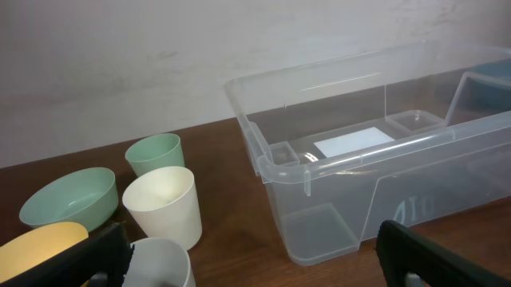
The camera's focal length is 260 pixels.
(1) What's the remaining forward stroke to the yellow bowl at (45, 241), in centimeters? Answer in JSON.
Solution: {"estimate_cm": 15.0}
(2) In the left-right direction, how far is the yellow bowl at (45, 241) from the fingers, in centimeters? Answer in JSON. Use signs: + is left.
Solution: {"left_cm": 24.9}
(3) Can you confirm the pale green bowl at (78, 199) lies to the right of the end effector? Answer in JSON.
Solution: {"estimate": false}
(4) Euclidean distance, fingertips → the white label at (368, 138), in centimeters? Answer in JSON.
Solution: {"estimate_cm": 41.3}
